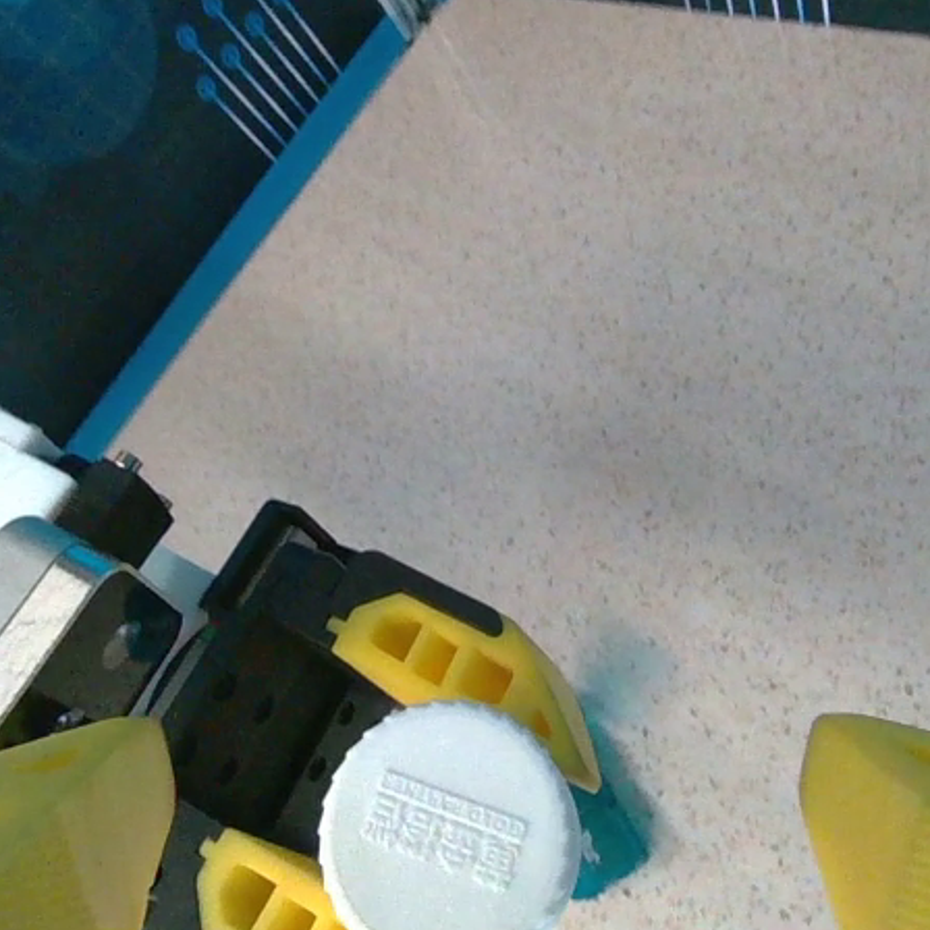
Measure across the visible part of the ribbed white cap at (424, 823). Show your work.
Physical span: about 4.1 cm
Edges: (322, 823), (578, 823)
Span in pixels = 578 - 322 = 256 px
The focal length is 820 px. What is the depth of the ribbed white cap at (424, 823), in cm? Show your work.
Distance from the camera = focal length * physical span / span in pixels = 820 * 4.1 / 256 = 13.1 cm
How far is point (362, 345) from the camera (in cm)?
62.2
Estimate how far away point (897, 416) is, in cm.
41.7
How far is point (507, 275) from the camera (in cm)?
58.2
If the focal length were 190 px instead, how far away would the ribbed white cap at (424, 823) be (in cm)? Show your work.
Distance from the camera = focal length * physical span / span in pixels = 190 * 4.1 / 256 = 3.0 cm
